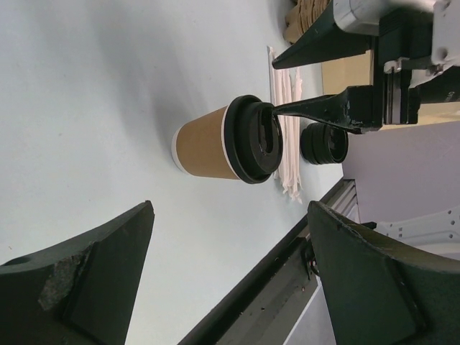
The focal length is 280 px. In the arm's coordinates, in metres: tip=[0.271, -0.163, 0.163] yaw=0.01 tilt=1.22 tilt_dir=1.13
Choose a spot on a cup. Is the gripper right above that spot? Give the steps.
Cup: at (233, 143)
Where the gripper would land: (94, 209)
Error right in the picture ≈ 0.078 m
Error up in the picture ≈ 0.059 m
Picture right, in the arm's axes = (cos(yaw), sin(yaw)) = (cos(0.01), sin(0.01)) = (1.000, 0.010)
Picture up, in the arm's axes = (-sin(yaw), cos(yaw)) = (-0.010, 1.000)
Move = error right × picture right + error up × picture up = 0.078 × (1.000, 0.010) + 0.059 × (-0.010, 1.000) = (0.077, 0.060) m
New position = tip + move = (0.271, -0.163) + (0.077, 0.060) = (0.348, -0.103) m
Distance to move = √(0.077² + 0.060²) = 0.098 m
Lined up (within 0.02 m)? 0.098 ≥ 0.02, so no
